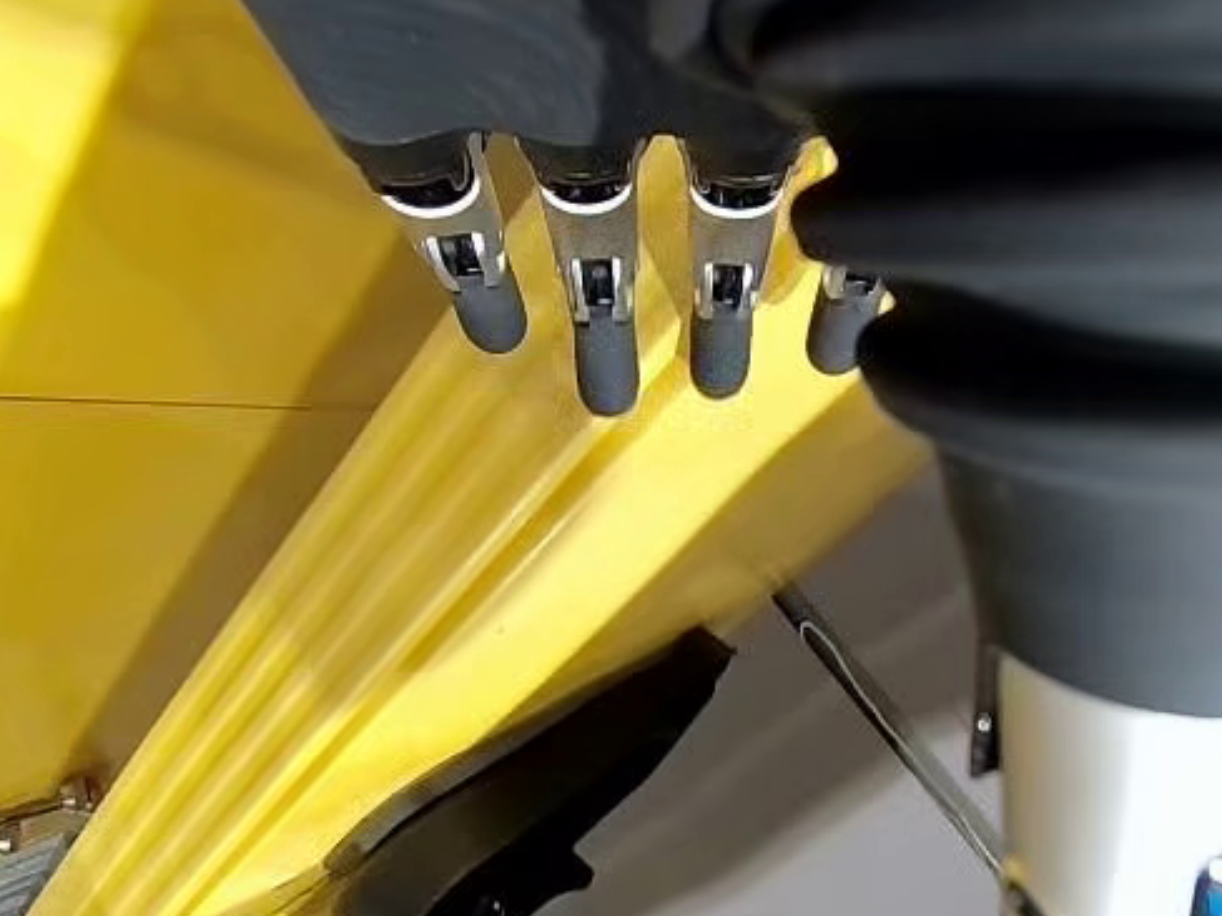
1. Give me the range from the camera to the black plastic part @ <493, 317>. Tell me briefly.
Its depth is about 140 mm.
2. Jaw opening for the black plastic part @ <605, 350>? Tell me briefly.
Maybe 12 mm.
